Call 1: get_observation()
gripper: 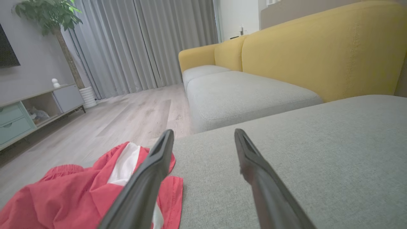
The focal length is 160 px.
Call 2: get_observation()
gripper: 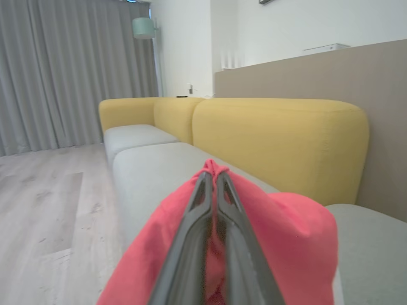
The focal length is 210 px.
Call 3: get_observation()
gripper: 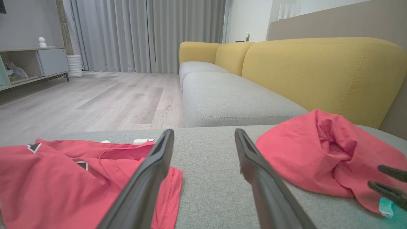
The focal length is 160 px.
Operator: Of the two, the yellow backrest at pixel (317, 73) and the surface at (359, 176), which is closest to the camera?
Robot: The surface at (359, 176).
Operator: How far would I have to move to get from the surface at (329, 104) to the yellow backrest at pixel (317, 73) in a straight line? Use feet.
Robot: Around 0.5 feet.
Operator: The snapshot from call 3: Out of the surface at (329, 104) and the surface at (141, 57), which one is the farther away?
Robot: The surface at (141, 57).
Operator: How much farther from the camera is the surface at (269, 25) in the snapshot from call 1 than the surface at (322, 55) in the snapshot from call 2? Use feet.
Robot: 1.9 feet.
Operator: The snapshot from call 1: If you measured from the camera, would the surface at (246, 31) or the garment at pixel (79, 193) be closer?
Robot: The garment at pixel (79, 193).
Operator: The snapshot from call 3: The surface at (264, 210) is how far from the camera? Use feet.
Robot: Around 0.2 feet.
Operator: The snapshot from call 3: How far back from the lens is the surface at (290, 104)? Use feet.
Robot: Around 2.5 feet.
